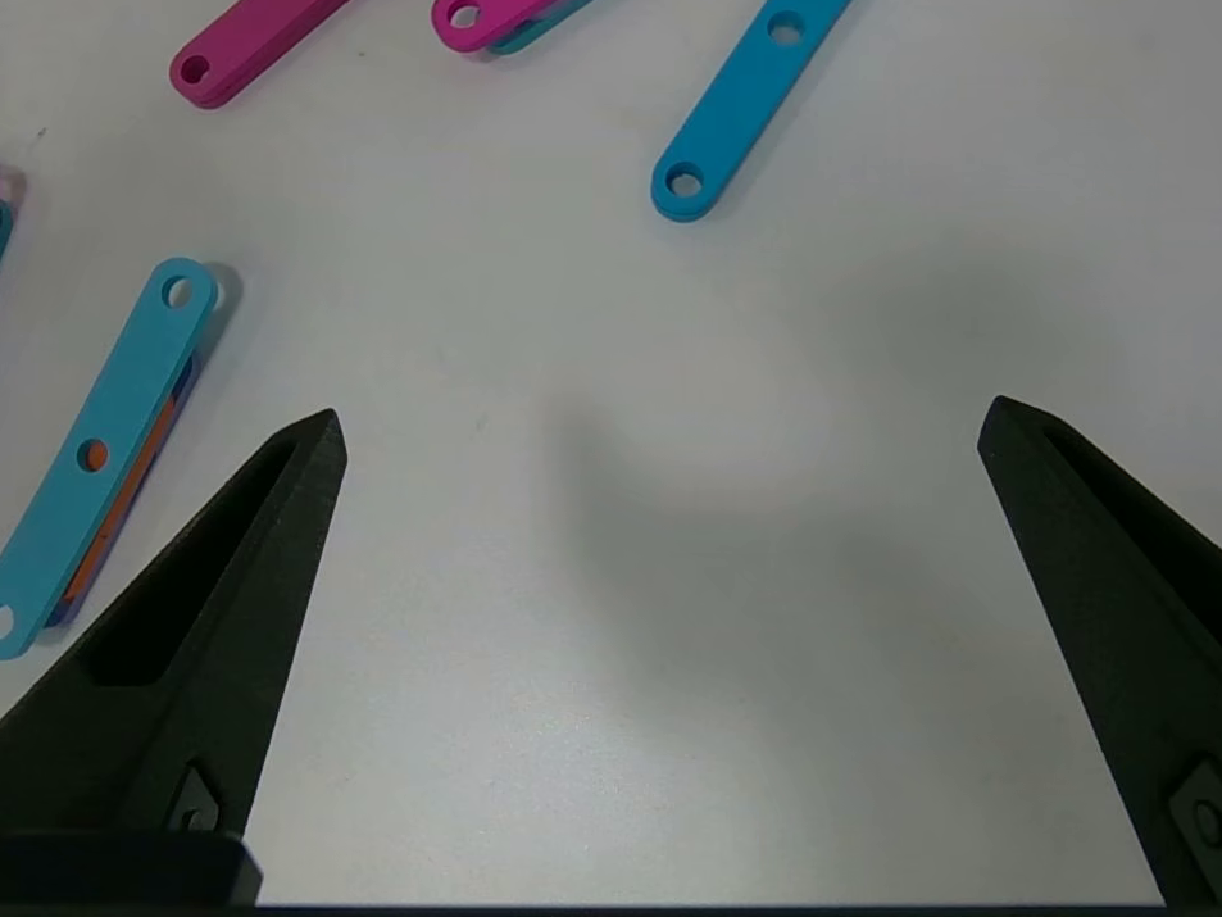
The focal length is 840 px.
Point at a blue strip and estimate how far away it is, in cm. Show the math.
Position in the image: (726, 123)
Endpoints: (716, 77), (774, 115)
Size in pixels = sqrt((774 - 716)**2 + (115 - 77)**2) = 69 px
Real size ~ 1.9 cm
Distance from the camera = focal length * real size / size in pixels = 840 * 1.9 / 69 = 23.1 cm
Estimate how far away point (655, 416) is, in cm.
21.7
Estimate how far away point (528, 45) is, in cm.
24.0
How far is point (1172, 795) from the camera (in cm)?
8.4
